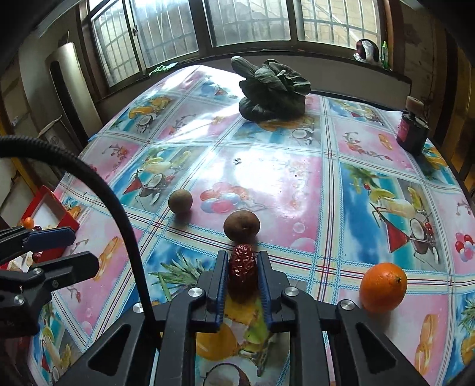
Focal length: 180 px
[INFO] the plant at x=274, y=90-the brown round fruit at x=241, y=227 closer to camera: The brown round fruit
